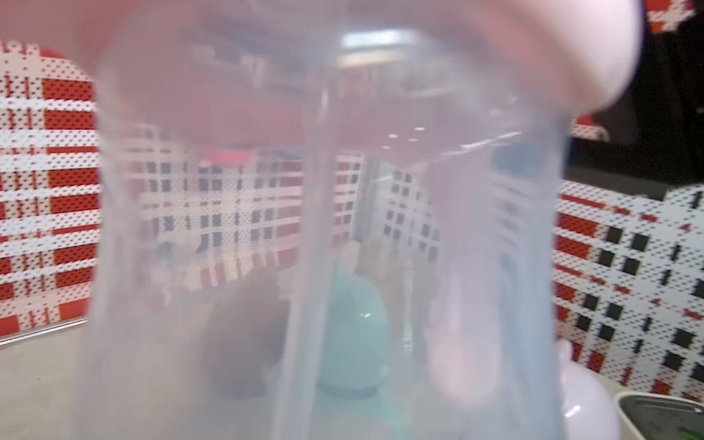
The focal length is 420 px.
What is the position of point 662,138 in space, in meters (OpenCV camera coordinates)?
(0.088, -0.022, 0.136)

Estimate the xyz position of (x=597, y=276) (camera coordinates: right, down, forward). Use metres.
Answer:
(0.358, 0.081, 0.682)

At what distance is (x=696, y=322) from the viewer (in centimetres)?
61.1

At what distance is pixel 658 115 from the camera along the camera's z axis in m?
0.136

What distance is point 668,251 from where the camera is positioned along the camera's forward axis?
24.52 inches

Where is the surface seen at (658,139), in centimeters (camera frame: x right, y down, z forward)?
(8.7, -2.1, 13.6)

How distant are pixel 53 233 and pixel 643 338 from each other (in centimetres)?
81.7

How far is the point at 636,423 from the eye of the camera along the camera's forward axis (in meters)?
0.411

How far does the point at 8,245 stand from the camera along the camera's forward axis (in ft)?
1.529

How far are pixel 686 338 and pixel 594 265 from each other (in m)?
0.133

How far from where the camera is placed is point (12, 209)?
0.461 metres

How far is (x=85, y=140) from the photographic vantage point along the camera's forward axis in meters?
0.501

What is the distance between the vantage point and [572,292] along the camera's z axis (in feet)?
2.317

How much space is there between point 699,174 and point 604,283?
612mm

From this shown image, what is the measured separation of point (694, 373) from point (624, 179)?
628 millimetres

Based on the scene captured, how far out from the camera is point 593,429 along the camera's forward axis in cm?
23.1
